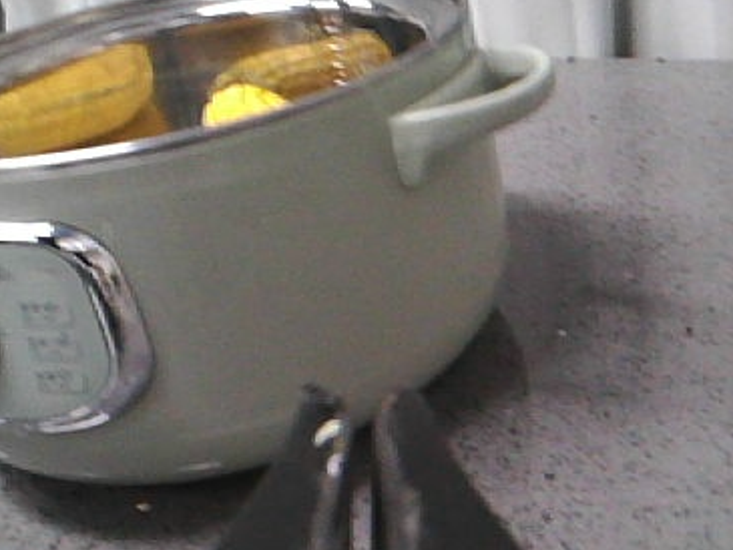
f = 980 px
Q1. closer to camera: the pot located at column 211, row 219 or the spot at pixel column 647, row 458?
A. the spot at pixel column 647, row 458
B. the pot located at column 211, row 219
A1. B

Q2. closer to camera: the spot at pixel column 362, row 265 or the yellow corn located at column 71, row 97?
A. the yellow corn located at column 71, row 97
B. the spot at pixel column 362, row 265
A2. B

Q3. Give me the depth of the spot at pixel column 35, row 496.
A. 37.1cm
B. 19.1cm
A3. A

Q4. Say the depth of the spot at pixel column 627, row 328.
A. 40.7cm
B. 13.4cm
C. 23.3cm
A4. A

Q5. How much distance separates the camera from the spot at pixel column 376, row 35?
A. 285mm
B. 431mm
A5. B

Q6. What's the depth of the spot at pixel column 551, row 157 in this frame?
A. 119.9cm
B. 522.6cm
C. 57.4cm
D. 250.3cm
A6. C

